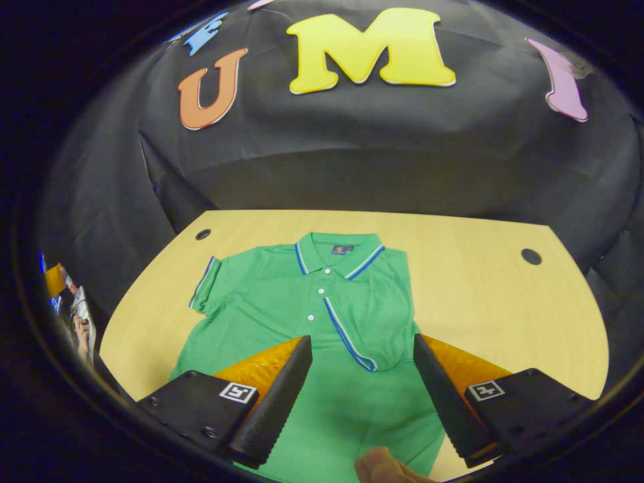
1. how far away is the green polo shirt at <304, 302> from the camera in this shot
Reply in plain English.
The picture puts the green polo shirt at <304, 302> at a depth of 13.1 inches.
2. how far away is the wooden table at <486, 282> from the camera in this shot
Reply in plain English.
The picture puts the wooden table at <486, 282> at a depth of 11.3 inches.
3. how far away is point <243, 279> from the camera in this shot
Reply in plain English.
The picture puts point <243, 279> at a depth of 15.9 inches.
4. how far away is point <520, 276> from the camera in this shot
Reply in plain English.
The picture puts point <520, 276> at a depth of 10.6 inches.
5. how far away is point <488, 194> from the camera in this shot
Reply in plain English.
The picture puts point <488, 194> at a depth of 15.3 inches.
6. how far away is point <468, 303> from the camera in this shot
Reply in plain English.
The picture puts point <468, 303> at a depth of 10.4 inches.
